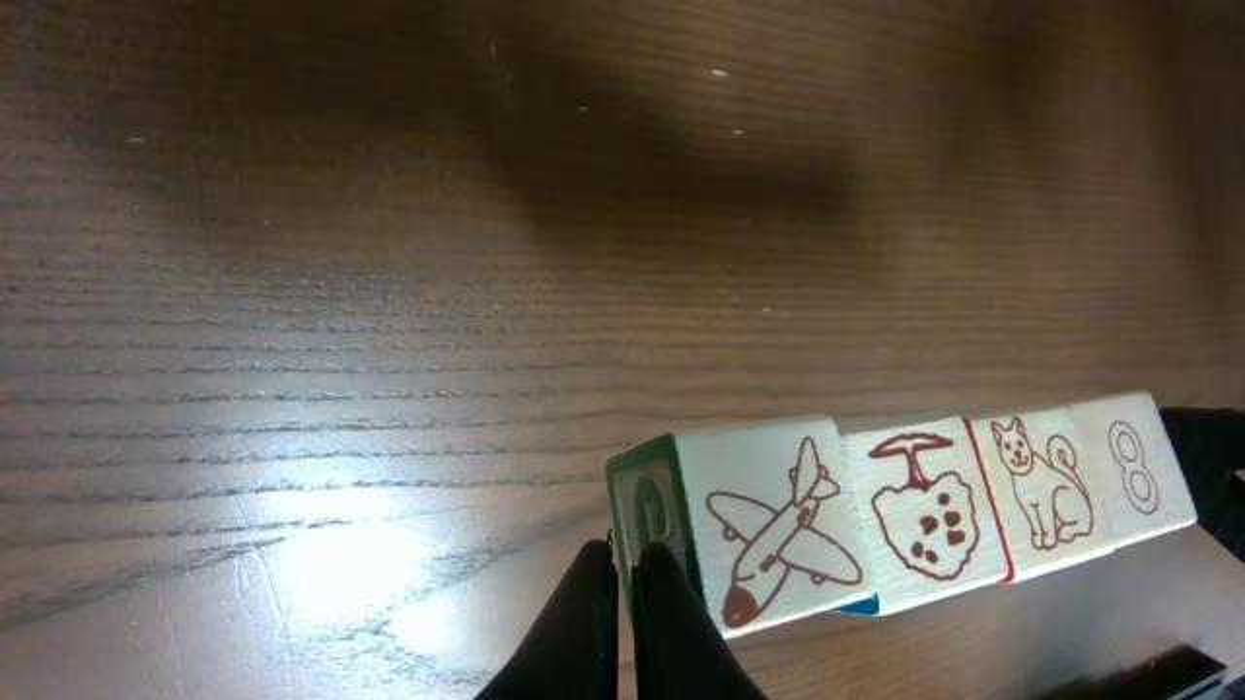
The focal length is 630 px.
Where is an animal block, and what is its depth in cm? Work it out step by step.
Pixel: (1148, 498)
Endpoints: (1113, 397), (1157, 534)
Span in pixels = sqrt((1157 - 1113)**2 + (534 - 397)**2) = 144 px
Actual span ~ 3.0 cm
Depth = focal length * actual span / span in pixels = 630 * 3.0 / 144 = 13.1 cm
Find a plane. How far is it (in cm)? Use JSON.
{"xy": [788, 547], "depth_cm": 9.8}
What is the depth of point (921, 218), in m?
0.233
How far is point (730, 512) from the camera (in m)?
0.096
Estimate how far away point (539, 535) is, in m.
0.198
